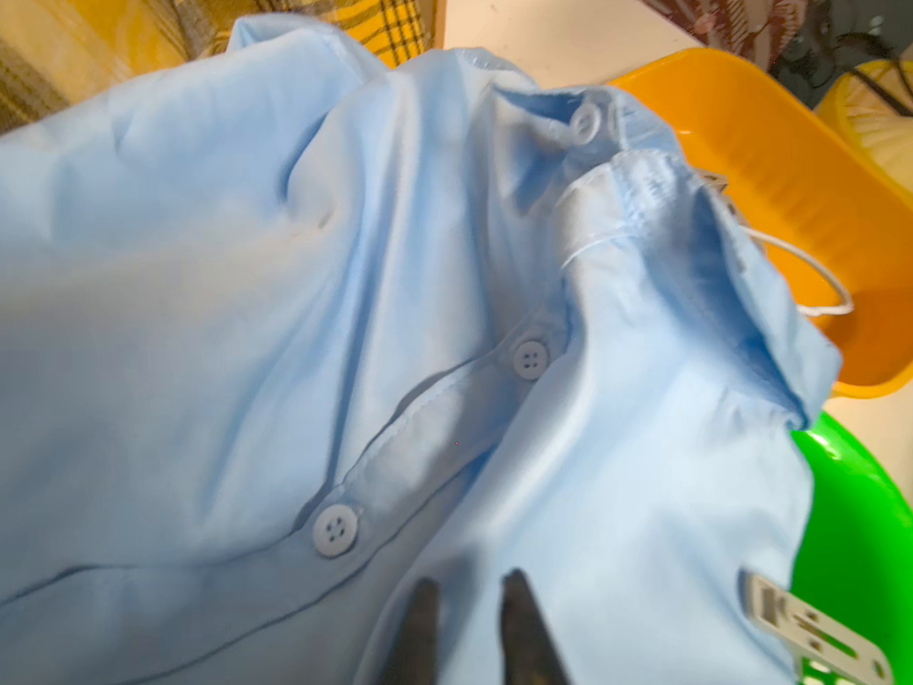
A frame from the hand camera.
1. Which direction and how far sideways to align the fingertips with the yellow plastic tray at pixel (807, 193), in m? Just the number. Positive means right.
+0.260
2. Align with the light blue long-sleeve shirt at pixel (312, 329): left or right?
left
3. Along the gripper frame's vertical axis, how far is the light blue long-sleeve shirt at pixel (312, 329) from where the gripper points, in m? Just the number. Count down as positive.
-0.021
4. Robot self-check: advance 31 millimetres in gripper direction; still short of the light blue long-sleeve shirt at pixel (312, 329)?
Yes.
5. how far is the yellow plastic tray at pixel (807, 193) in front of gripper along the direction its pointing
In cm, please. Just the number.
29.1
